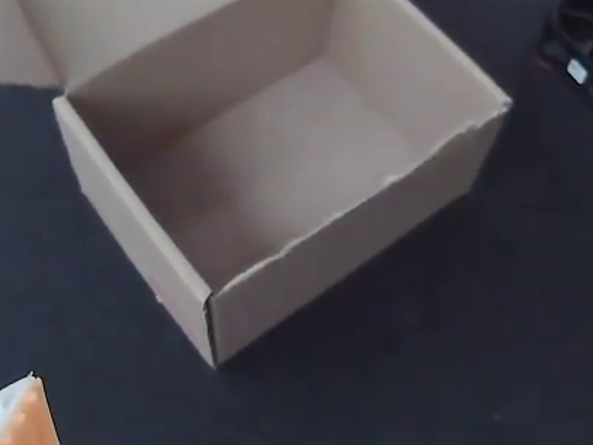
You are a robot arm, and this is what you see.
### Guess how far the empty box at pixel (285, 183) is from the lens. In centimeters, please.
Measured from the camera, the empty box at pixel (285, 183) is 43.4 cm away.

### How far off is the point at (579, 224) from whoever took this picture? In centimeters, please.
Relative to the camera, the point at (579, 224) sits at a depth of 43.8 cm.

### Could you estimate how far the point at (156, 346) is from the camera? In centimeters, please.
In camera coordinates, the point at (156, 346) has a depth of 39.1 cm.

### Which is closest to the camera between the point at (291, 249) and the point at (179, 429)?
Of the point at (291, 249) and the point at (179, 429), the camera is closer to the point at (291, 249).

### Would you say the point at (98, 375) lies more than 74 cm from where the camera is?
no

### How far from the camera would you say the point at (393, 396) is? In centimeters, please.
The image puts the point at (393, 396) at a depth of 38.5 cm.

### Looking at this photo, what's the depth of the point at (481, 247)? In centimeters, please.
The distance between the lens and the point at (481, 247) is 42.7 cm.

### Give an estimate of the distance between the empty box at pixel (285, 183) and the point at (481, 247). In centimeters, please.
Between the empty box at pixel (285, 183) and the point at (481, 247), the distance is 11.2 cm.

